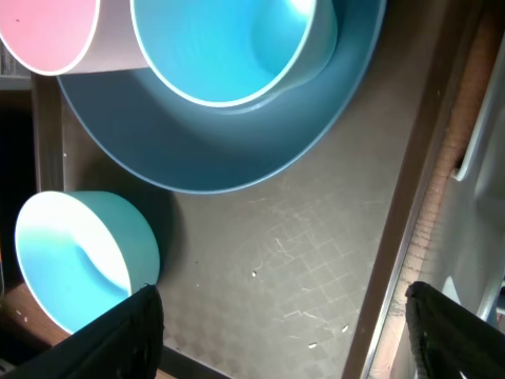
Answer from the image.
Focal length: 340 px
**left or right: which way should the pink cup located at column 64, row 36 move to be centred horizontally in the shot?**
Right

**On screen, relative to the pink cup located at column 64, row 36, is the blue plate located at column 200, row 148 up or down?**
Down

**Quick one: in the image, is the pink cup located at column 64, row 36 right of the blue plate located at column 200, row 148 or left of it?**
Left

